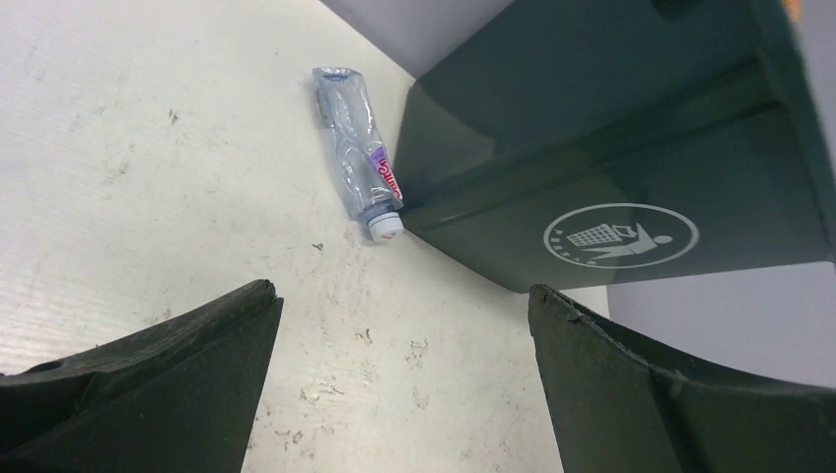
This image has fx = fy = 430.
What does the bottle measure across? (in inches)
2.3 inches
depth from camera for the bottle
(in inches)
16.3 inches
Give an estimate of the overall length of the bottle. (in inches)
6.9 inches
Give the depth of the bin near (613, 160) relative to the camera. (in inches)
11.9 inches
